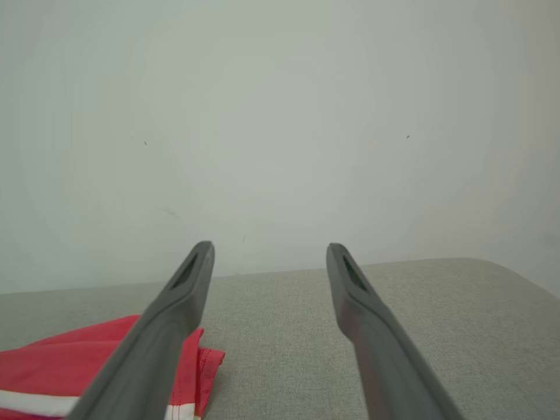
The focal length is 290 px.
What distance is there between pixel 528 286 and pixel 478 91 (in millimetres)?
402

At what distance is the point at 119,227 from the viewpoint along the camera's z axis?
672 millimetres

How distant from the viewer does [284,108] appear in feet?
1.967

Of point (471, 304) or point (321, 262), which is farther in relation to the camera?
point (321, 262)

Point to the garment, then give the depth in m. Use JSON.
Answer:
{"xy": [46, 367], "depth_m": 0.230}

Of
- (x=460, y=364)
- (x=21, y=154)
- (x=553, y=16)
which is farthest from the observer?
(x=21, y=154)

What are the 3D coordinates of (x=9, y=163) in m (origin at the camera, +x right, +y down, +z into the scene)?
(-0.630, -0.110, 0.632)

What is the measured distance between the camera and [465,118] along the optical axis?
604 mm

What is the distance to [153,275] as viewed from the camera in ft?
2.301

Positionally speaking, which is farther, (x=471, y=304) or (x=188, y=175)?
(x=188, y=175)

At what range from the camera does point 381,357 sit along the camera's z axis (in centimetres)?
6.8

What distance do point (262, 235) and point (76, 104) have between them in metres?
0.499

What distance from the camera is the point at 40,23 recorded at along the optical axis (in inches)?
21.71

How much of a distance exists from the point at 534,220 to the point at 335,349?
66.3cm

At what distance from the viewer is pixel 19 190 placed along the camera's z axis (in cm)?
64.9

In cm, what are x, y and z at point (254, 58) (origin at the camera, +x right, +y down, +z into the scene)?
(-5.2, -30.6, 57.4)

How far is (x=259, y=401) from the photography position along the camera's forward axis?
245mm

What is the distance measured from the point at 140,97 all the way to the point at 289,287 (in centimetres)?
49.8
